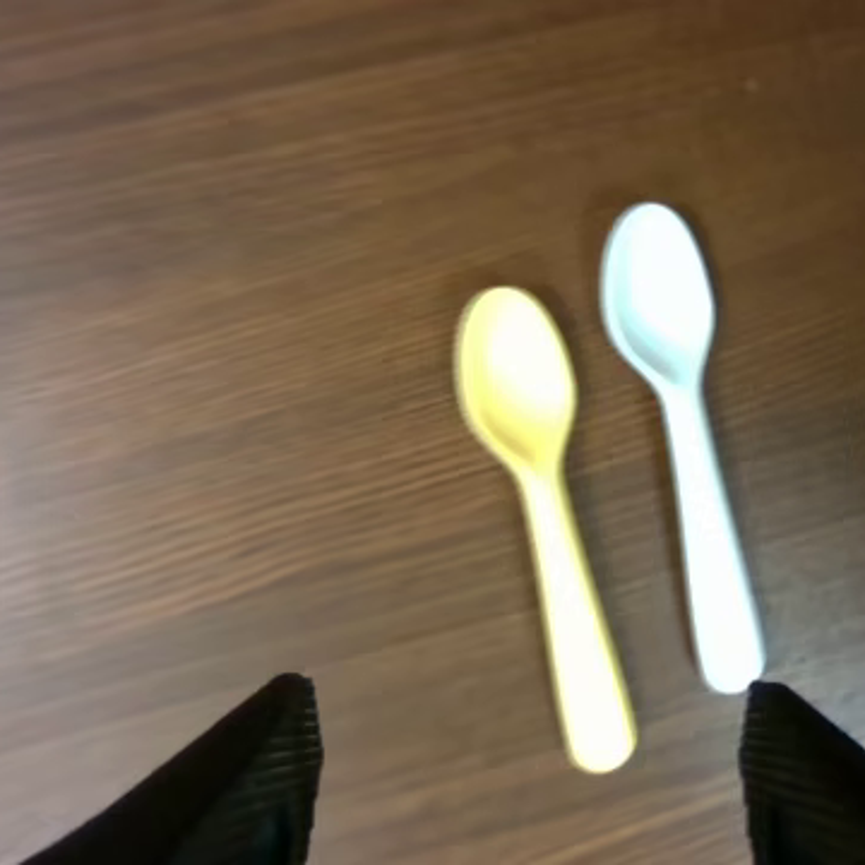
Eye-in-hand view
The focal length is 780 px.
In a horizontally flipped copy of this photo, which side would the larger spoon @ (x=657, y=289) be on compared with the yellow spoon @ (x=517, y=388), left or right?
left
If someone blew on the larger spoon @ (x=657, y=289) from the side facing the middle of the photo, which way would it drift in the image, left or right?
right
